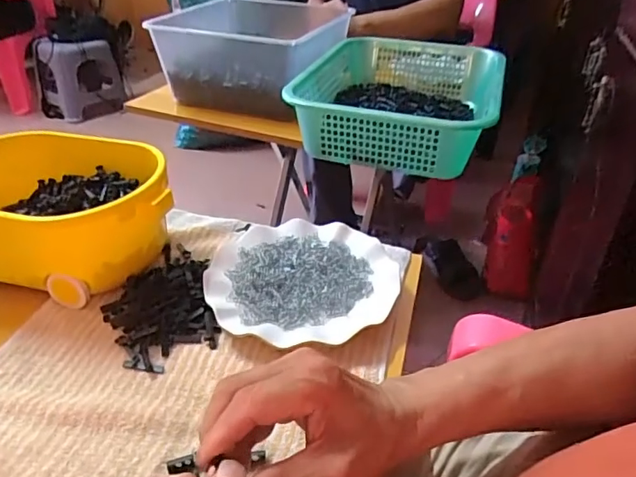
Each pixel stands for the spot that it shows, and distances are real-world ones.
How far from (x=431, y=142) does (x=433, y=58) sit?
1.280 ft

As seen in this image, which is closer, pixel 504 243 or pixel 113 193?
pixel 113 193

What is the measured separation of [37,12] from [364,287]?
2301mm

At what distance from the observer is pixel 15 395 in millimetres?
398

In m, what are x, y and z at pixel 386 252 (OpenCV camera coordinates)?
(0.072, 0.015, 0.538)

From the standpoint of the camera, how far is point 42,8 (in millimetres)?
2141

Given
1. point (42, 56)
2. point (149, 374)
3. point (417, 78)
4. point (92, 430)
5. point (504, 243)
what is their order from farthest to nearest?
point (42, 56) > point (504, 243) > point (417, 78) > point (149, 374) > point (92, 430)

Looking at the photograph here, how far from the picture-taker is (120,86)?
2.362 m

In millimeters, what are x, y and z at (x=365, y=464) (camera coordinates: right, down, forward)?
(27, 126, 285)

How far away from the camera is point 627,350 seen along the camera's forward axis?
0.363 metres

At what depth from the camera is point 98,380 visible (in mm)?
415

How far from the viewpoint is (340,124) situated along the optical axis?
70.7cm

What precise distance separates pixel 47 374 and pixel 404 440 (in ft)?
0.971

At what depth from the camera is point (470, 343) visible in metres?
0.489

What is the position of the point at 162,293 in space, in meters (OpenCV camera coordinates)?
(-0.145, 0.052, 0.479)

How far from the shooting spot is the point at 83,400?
0.397 metres

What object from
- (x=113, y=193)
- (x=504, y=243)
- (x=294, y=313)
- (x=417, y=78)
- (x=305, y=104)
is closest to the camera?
(x=294, y=313)

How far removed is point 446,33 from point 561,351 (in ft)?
4.040

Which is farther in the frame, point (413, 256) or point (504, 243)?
point (504, 243)

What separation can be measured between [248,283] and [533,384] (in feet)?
0.853

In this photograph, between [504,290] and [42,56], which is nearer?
[504,290]

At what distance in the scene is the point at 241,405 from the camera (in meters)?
0.281

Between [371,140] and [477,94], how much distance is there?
35.6cm
